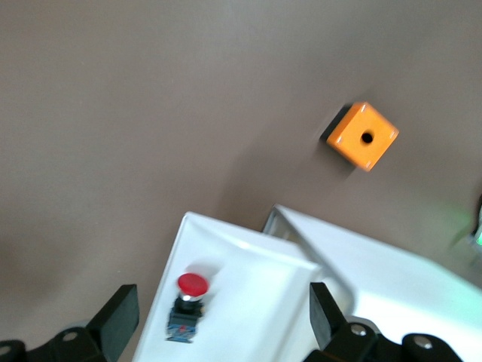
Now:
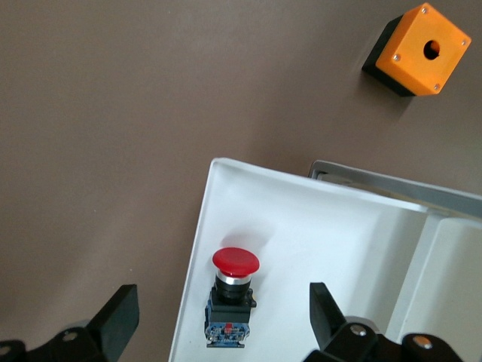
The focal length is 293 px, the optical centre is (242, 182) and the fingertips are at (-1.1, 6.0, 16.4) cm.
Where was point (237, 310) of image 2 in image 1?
[189, 317]
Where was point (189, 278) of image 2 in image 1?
[160, 290]
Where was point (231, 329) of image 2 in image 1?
[184, 329]
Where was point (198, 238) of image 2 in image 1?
[170, 264]
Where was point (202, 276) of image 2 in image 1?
[169, 290]
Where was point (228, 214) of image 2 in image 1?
[192, 250]
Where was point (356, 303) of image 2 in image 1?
[276, 323]
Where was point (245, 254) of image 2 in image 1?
[200, 280]
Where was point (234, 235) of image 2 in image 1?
[195, 264]
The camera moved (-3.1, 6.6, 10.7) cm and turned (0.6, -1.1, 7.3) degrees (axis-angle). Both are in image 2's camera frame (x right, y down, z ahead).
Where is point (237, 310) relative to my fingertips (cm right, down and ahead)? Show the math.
Same point in image 1: (189, 317)
Lens distortion: small
Without the rotation = (189, 317) rotated by (-0.6, 1.1, -7.3) degrees = (212, 326)
Parallax in x = 212 − 237 = -25 px
Pixels from centre = 212 − 242 = -30 px
Depth = (focal length × move right − pixels from centre × move ahead) ÷ parallax = (293 × (-3.1) − (-30) × 10.7) ÷ (-25) = (-908.3 − (-321)) ÷ (-25) = -587.3 ÷ (-25) = 23.5 cm
Right of the camera = (x − centre x) × depth ÷ focal length = (237 − 242) × 23.5 ÷ 293 = -0.4 cm
Down from the camera = (y − centre y) × depth ÷ focal length = (310 − 182) × 23.5 ÷ 293 = 10.3 cm
From the fingertips = (right, down, depth) − fingertips = (-0.4, 10.3, 23.5) − (-1.1, 6.0, 16.4) = (0.7, 4.3, 7.1) cm
Between the fingers? no
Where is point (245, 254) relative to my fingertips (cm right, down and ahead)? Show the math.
Same point in image 1: (200, 280)
Lens distortion: small
Without the rotation = (200, 280) rotated by (-0.6, 1.1, -7.3) degrees = (219, 287)
Parallax in y = 287 − 254 = 33 px
Pixels from centre = 287 − 182 = 105 px
Depth = (focal length × move down − pixels from centre × move ahead) ÷ parallax = (293 × 6.6 − 105 × 10.7) ÷ 33 = (1933.8 − 1123.5) ÷ 33 = 810.3 ÷ 33 = 24.6 cm
Right of the camera = (x − centre x) × depth ÷ focal length = (245 − 242) × 24.6 ÷ 293 = 0.3 cm
Down from the camera = (y − centre y) × depth ÷ focal length = (254 − 182) × 24.6 ÷ 293 = 6.0 cm
From the fingertips = (right, down, depth) − fingertips = (0.3, 6.0, 24.6) − (-1.1, 6.0, 16.4) = (1.4, 0.0, 8.2) cm
Between the fingers? no
